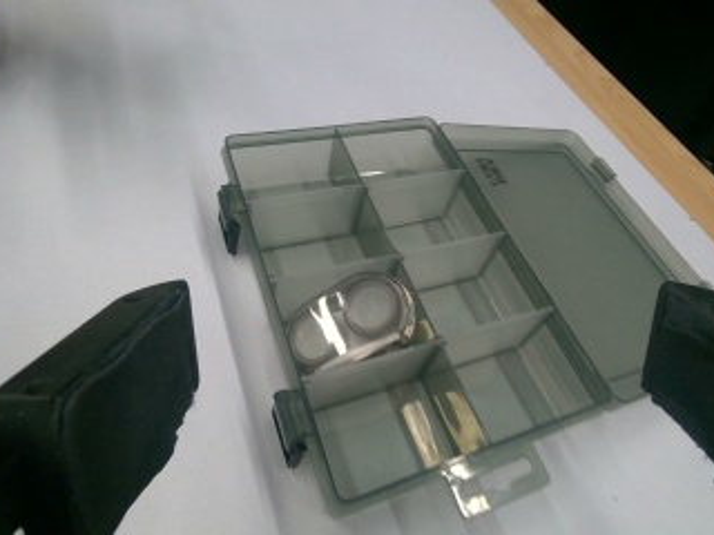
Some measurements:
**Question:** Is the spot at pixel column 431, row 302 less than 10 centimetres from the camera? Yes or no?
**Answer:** No

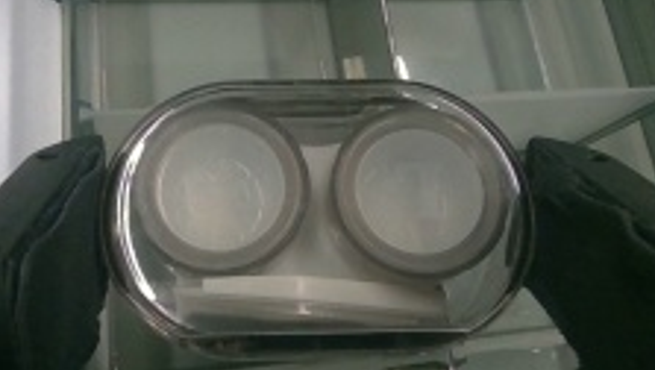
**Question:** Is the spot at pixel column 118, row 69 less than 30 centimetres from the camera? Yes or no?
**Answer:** Yes

